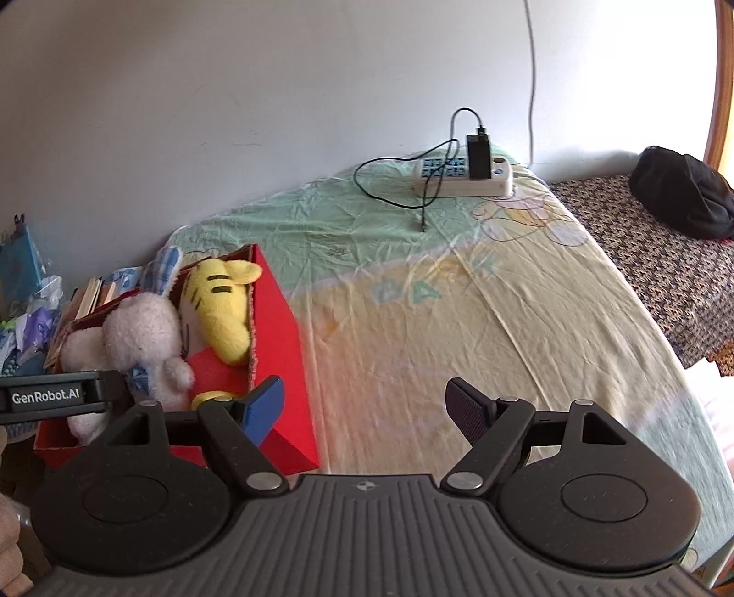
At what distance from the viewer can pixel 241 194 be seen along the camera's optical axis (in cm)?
67.9

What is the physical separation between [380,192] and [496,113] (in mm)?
323

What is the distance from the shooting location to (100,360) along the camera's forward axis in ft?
0.834

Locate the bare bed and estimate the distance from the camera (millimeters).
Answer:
(482, 322), 363 millimeters

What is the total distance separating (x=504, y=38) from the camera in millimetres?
495

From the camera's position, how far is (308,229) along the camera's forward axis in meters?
0.562

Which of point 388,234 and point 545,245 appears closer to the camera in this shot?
point 545,245

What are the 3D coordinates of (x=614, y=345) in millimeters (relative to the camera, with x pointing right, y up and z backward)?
(263, -51, -294)

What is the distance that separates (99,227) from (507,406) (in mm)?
923

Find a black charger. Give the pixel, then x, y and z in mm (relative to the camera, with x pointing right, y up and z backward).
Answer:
(478,156), at (168, 212, -469)

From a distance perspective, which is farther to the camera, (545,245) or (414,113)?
(414,113)

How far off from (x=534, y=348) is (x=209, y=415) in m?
0.325

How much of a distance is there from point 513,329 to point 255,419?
0.310 meters

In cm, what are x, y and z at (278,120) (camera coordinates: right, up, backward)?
(-17.2, 34.0, -58.3)

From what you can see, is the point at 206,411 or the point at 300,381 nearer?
the point at 206,411

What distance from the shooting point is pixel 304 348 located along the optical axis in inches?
15.44

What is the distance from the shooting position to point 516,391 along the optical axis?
0.297 m

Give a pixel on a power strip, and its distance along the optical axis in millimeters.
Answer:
[459, 177], 514 millimeters

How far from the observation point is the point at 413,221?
1.676ft

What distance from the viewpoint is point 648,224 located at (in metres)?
0.563
